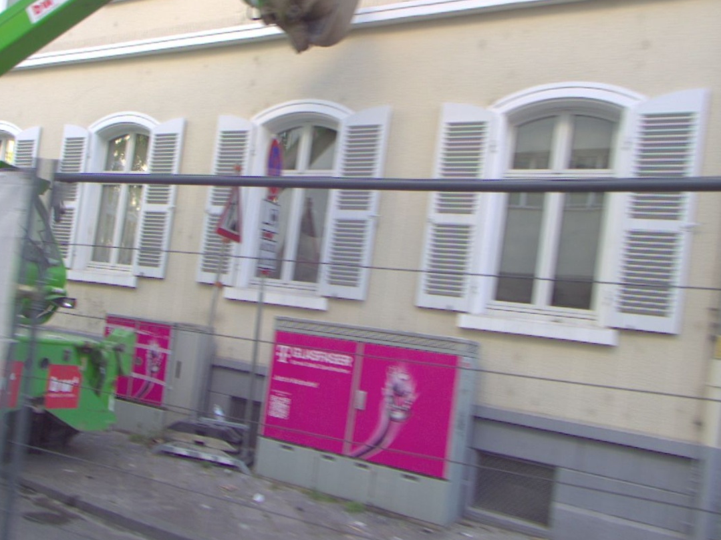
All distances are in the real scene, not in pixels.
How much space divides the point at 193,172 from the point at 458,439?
15.3 ft

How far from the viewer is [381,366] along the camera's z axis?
20.3 ft

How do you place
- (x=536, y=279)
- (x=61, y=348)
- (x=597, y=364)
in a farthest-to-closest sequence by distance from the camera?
(x=536, y=279)
(x=597, y=364)
(x=61, y=348)

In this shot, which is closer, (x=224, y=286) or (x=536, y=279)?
(x=536, y=279)

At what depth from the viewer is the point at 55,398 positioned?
220 inches

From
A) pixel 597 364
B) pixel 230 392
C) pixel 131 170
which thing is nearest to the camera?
pixel 597 364

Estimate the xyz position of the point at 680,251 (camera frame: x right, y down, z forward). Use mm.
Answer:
(2666, -140, 5947)

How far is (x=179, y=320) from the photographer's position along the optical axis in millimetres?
8078

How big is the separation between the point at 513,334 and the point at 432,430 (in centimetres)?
120

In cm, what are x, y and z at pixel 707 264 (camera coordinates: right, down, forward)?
(283, -3, 584)

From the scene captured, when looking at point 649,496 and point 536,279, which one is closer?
point 649,496

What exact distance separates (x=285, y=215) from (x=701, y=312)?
4341mm

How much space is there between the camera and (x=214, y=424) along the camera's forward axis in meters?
7.50

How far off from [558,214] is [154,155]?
16.7 ft

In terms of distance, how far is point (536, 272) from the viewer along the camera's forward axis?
6.63m

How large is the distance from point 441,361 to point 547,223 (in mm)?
1731

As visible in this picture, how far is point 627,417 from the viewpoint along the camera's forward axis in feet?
19.5

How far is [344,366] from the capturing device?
636 cm

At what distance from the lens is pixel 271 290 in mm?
7768

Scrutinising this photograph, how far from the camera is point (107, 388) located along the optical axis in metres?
6.23

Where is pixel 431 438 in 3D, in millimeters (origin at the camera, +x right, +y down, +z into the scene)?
(617, 1451, 5895)

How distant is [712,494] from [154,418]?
18.3 ft

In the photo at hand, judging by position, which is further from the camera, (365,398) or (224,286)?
(224,286)
